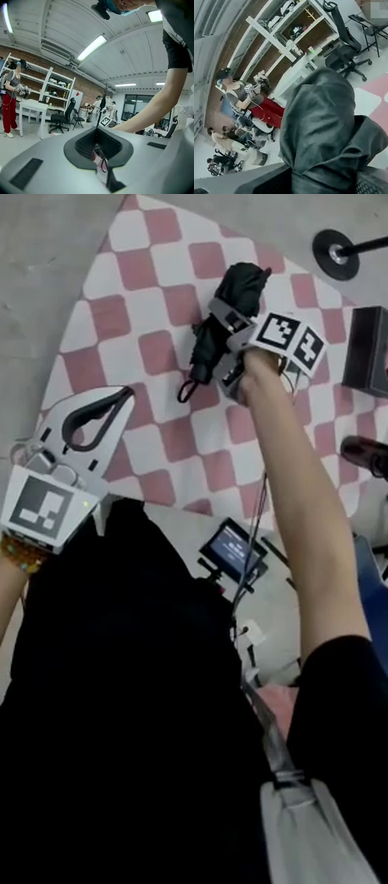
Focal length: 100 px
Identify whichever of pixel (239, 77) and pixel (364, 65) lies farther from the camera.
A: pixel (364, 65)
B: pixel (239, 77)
B
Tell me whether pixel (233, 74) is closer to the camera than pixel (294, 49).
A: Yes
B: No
B
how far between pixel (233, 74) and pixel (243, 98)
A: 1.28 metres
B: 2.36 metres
B
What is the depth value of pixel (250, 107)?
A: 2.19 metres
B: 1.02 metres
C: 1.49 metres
C
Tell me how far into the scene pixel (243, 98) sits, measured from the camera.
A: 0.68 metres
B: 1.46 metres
B
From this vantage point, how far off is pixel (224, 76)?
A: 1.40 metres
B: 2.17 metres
A
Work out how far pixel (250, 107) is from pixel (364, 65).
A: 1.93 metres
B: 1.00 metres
A
